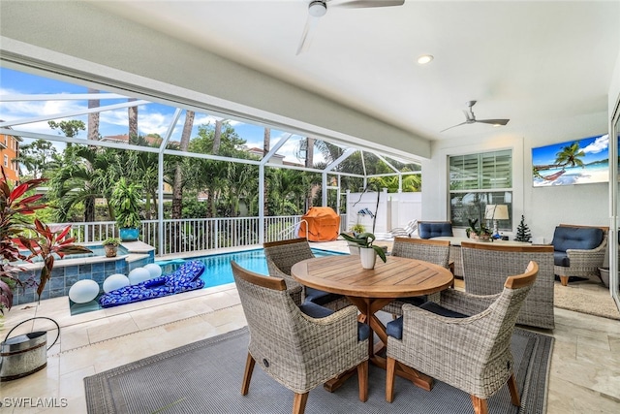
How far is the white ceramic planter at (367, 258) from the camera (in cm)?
217.4
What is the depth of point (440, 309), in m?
1.961
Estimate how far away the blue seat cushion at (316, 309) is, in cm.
193.8
